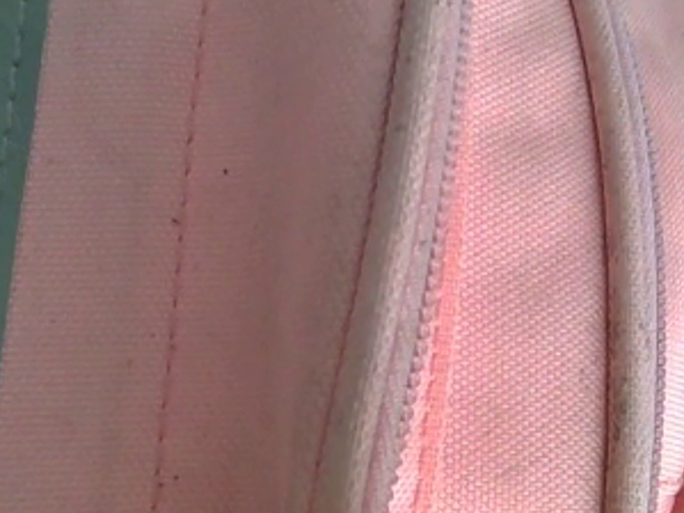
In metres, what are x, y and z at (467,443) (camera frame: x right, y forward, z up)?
(0.016, 0.114, -0.024)

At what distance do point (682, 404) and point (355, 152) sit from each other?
0.079m

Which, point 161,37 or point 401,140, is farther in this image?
point 161,37

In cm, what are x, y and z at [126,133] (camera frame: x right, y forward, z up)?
(-2.8, 11.8, 1.6)

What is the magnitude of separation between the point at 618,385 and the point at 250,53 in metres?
0.064

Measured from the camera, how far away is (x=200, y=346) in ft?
0.367

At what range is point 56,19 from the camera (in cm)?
12.0

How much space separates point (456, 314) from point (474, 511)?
25mm

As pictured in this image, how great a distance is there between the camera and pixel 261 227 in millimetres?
110

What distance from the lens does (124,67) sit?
12.0 centimetres

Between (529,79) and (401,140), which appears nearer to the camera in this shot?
(401,140)

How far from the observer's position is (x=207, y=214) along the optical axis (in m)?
0.115

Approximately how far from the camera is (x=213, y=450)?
0.356 feet

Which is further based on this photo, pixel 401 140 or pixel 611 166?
pixel 611 166

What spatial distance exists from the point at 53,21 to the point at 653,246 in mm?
86

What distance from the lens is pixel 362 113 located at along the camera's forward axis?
0.101 meters

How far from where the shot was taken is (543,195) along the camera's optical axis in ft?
0.396

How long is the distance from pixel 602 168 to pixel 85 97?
2.76 inches

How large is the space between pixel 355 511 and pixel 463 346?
0.110ft

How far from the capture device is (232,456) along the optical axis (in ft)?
0.351

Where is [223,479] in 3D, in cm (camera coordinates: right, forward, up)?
(-1.4, 10.7, -2.7)
